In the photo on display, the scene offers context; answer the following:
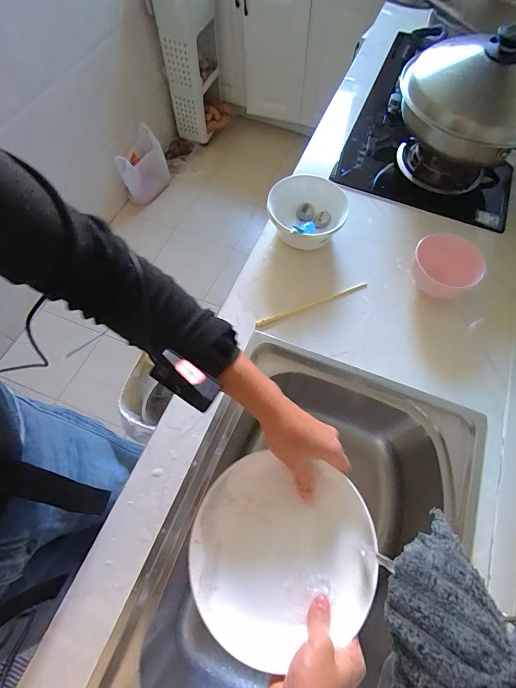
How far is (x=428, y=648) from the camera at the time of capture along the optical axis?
0.640 ft

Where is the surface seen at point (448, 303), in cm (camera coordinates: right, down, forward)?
(39.2, -8.5, 68.6)

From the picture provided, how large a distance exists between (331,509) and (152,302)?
32.0 cm

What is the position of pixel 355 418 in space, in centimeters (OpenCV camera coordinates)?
(19.8, 14.8, 69.5)

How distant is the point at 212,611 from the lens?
344 millimetres

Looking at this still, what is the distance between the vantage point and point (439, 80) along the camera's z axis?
2.298ft

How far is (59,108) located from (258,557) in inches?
60.84

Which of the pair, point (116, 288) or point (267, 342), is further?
point (267, 342)

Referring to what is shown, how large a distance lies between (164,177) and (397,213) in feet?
4.171

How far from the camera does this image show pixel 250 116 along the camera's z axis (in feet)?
5.908

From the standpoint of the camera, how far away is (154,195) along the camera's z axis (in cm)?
165.0

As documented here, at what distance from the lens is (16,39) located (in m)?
1.110

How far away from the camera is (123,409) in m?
0.702

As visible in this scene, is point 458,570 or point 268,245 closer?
point 458,570

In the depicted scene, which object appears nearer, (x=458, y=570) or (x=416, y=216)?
(x=458, y=570)

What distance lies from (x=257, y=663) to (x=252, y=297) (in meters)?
0.513

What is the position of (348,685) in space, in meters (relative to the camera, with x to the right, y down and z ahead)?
(0.081, 0.298, 0.309)

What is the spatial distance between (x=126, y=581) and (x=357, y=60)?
1578 mm

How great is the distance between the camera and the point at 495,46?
1.961ft

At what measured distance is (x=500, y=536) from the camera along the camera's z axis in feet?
1.605

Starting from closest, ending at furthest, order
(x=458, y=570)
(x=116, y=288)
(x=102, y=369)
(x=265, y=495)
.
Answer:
(x=458, y=570)
(x=116, y=288)
(x=265, y=495)
(x=102, y=369)

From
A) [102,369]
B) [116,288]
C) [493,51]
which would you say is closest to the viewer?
[116,288]

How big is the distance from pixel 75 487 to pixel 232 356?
0.825 feet
